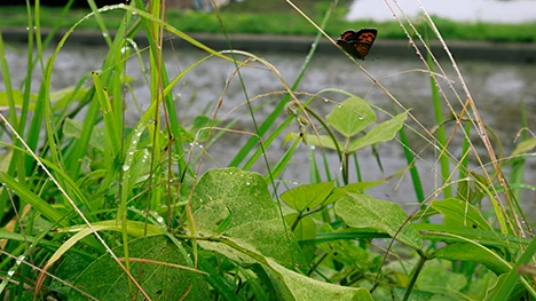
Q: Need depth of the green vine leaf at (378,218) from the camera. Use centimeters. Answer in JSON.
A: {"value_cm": 54.6}
